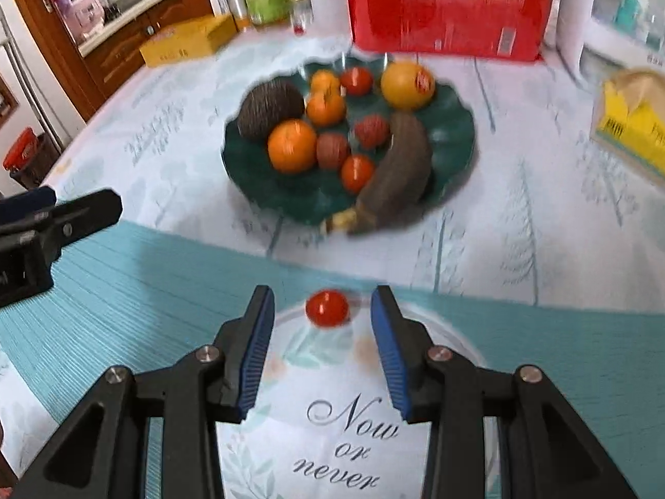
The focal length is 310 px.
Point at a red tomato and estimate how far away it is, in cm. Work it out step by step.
Location: (327, 307)
Edges: (305, 308), (348, 308)
Span in the image = 348 − 305 = 43 px
True span ≈ 2.7 cm
Depth = focal length × true span ÷ span in the image = 310 × 2.7 ÷ 43 = 19.5 cm
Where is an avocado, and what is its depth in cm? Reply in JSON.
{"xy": [270, 103], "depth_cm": 27.4}
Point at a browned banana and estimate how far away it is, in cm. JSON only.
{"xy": [396, 186], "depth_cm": 20.0}
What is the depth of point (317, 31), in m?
0.477
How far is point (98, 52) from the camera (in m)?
0.971
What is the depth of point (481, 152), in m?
0.271
